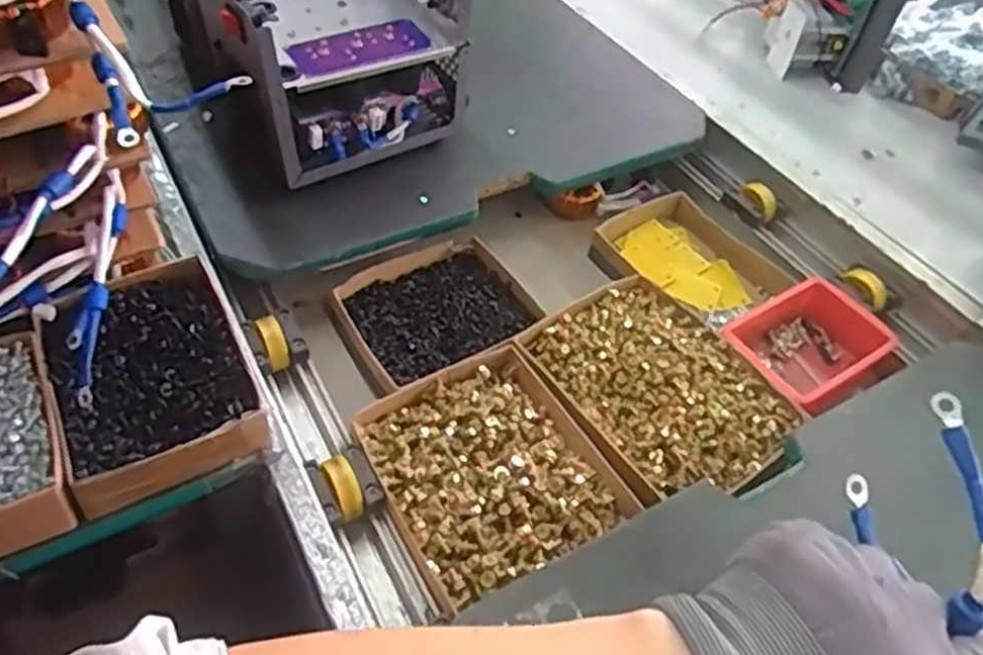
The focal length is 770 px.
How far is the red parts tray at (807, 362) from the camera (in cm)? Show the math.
Endpoints: (769, 298), (860, 384)
Actual size ≈ 12.0 cm
Size in pixels = √((860 - 769)² + (384 - 298)²) = 125 px
Distance = focal length × actual size / size in pixels = 770 × 12.0 / 125 = 73.9 cm
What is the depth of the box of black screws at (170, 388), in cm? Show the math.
Endpoints: (63, 439), (255, 362)
Actual size ≈ 15.4 cm
Size in pixels = √((255 - 63)² + (439 - 362)²) = 207 px
Distance = focal length × actual size / size in pixels = 770 × 15.4 / 207 = 57.3 cm
